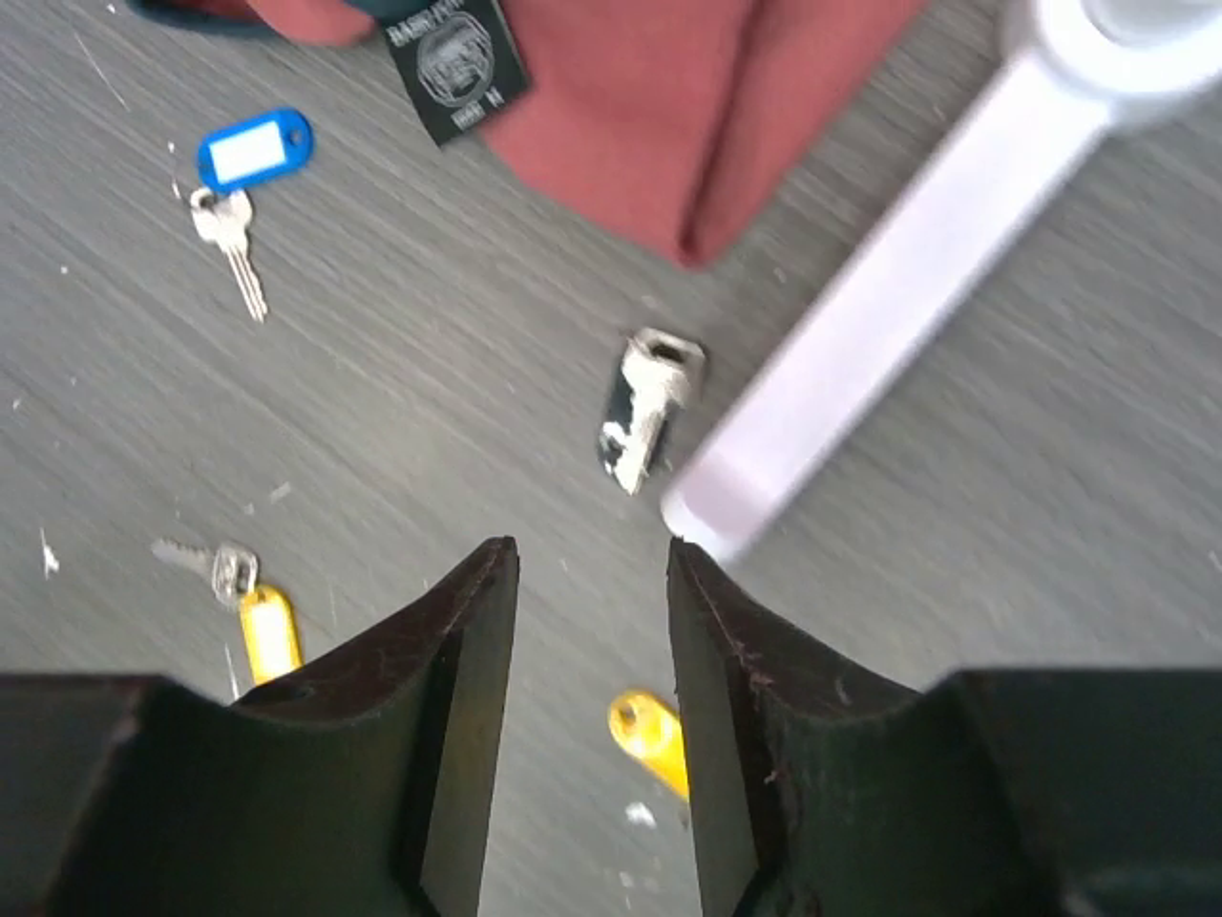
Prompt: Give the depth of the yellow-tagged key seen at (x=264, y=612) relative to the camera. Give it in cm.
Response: I'd estimate 29.8cm.

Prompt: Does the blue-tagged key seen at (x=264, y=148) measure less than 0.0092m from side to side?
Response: Nope.

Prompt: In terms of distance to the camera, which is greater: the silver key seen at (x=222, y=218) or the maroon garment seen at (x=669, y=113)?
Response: The silver key, by depth.

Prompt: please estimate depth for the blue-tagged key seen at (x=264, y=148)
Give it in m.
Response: Depth: 0.269m.

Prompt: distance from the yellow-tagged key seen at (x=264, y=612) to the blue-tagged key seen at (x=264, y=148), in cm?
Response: Approximately 17.6cm.

